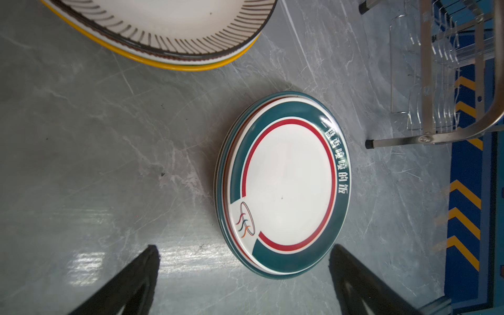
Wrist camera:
In this camera frame, the fingers aim at the top plate at (189, 29) once they move up.
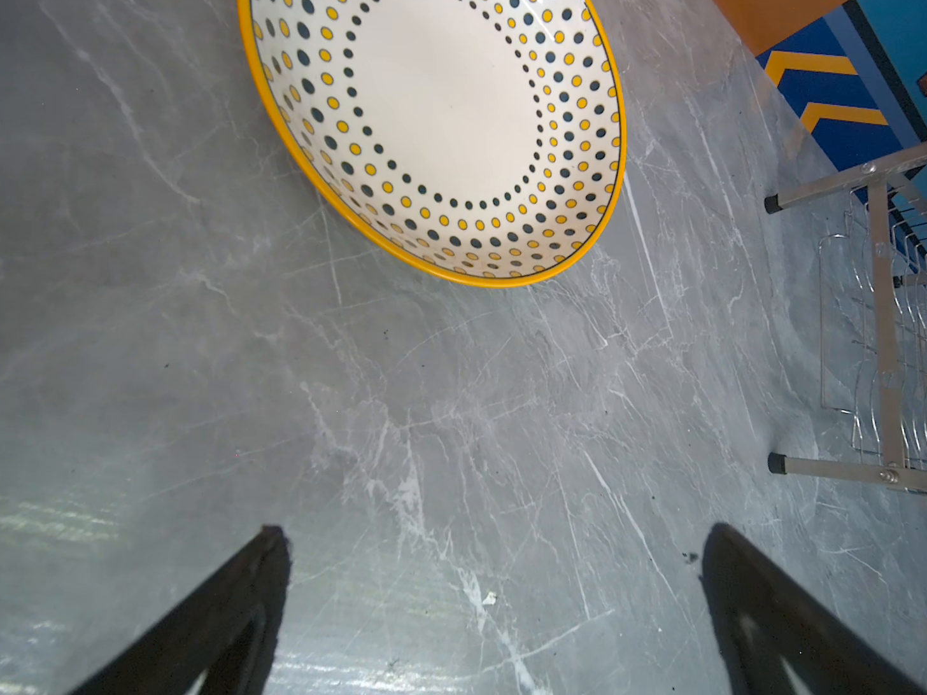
In this camera frame, the fingers aim at the yellow-rimmed dotted plate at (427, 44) once they move up.
